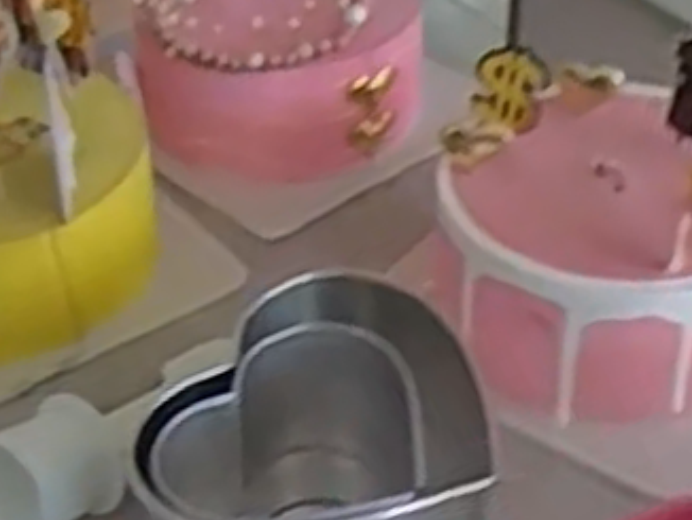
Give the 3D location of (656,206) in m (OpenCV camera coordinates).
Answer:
(0.150, -0.026, 0.690)

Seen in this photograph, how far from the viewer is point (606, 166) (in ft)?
2.343

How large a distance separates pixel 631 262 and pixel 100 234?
0.269 meters

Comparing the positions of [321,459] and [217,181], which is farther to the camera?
[217,181]

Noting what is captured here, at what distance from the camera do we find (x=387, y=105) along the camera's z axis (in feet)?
2.780

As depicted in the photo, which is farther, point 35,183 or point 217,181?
point 217,181

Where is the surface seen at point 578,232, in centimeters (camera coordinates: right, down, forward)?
(11.2, -1.3, 68.3)

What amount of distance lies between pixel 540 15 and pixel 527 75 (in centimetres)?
64.4

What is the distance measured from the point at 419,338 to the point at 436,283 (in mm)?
110

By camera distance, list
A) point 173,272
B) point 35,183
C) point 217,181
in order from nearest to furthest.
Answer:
point 35,183, point 173,272, point 217,181

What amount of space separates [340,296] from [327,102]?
7.66 inches

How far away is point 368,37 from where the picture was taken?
0.847 m

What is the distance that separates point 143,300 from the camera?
2.468 ft

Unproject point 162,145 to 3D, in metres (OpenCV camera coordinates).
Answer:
(-0.113, -0.071, 0.870)

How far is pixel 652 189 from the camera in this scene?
2.297ft

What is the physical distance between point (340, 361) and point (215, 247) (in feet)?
0.603

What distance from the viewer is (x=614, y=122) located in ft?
2.440

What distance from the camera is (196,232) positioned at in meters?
0.807

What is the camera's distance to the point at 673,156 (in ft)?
2.367

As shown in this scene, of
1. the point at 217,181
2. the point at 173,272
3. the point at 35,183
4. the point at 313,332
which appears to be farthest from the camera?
the point at 217,181

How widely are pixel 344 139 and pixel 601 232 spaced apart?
21.4 cm

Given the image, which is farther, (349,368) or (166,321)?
(166,321)

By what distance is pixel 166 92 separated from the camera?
848 mm
